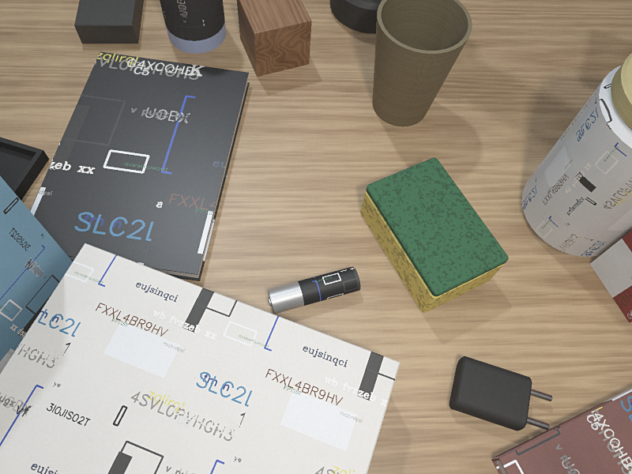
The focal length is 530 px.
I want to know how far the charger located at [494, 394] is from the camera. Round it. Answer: 35 cm
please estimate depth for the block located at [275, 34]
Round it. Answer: 45 cm
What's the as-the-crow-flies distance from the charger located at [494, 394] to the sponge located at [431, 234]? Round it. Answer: 11 cm
